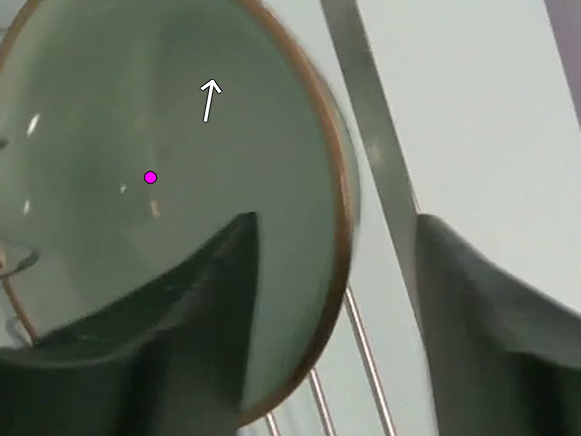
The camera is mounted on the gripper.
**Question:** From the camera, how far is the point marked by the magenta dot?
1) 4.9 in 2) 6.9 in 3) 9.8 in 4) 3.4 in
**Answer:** 2

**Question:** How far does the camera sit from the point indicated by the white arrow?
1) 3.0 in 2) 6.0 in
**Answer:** 2

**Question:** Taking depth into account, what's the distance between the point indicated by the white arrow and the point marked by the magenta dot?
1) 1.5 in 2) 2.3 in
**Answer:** 1

